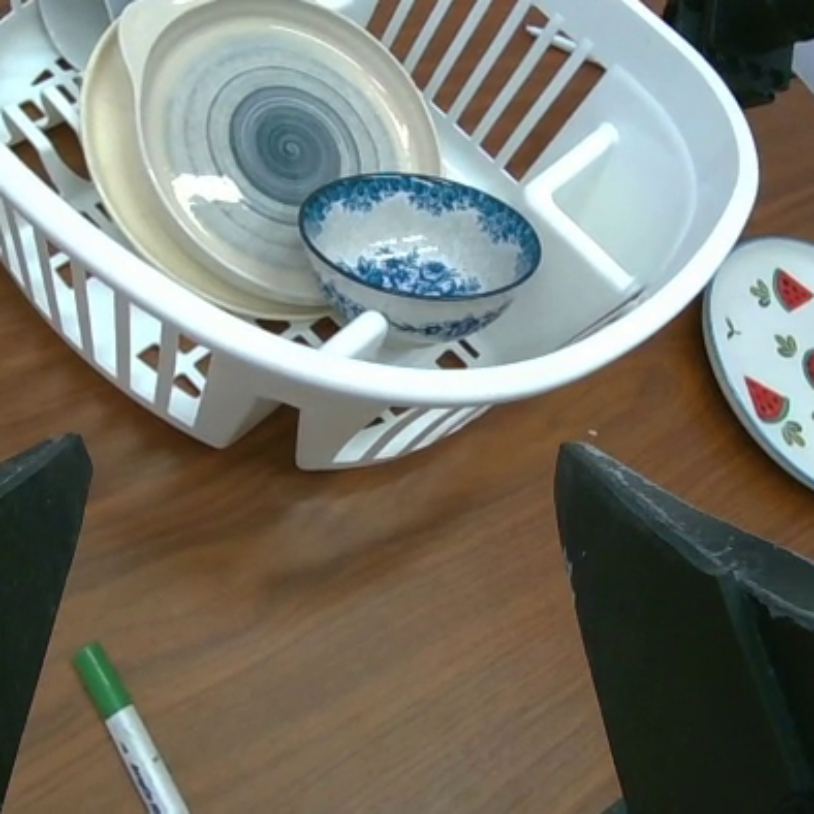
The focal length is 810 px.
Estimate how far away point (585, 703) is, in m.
0.401
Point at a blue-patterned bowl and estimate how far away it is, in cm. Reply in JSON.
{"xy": [434, 255], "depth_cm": 44.5}
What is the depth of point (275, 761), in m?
0.348
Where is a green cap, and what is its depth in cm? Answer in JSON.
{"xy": [104, 684], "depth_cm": 33.6}
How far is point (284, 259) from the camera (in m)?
0.433
